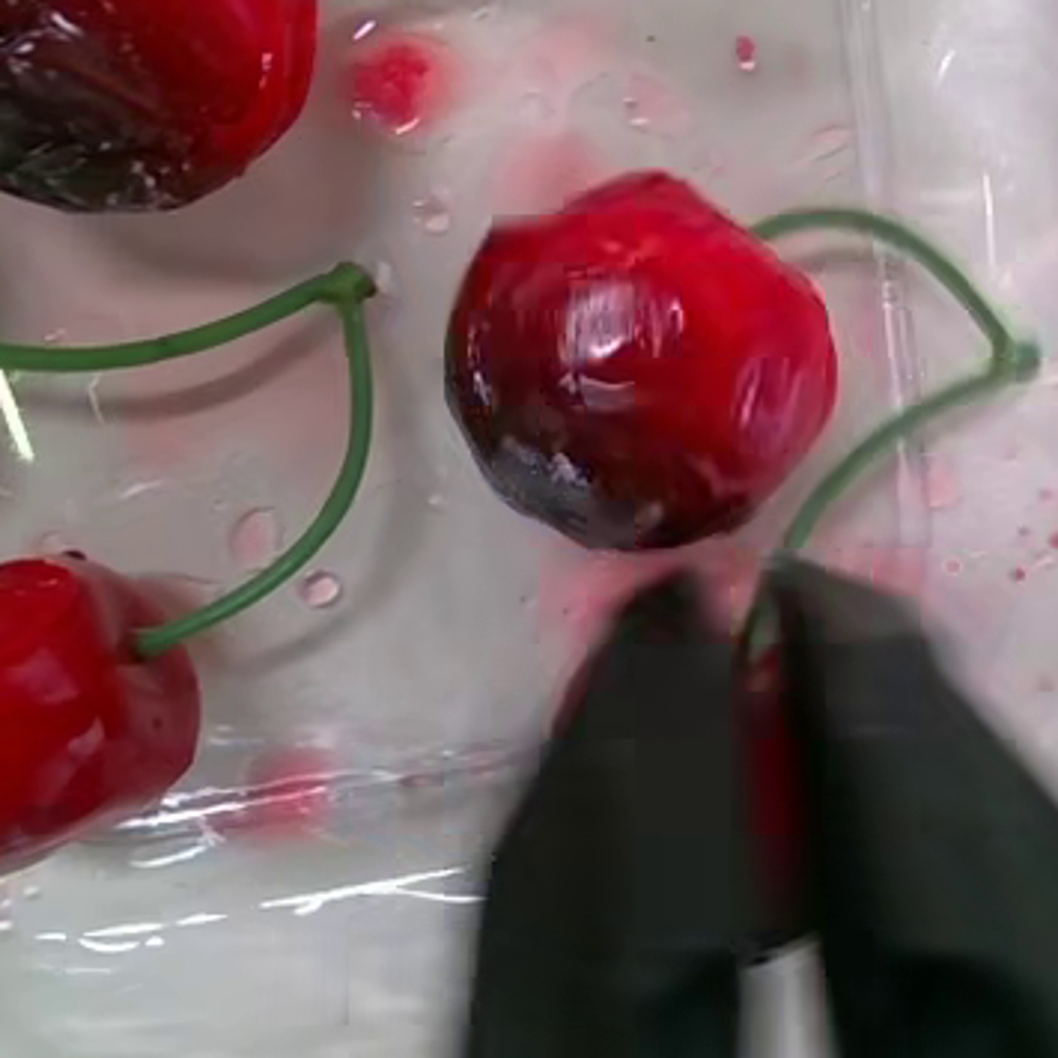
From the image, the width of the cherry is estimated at 0.03 m.
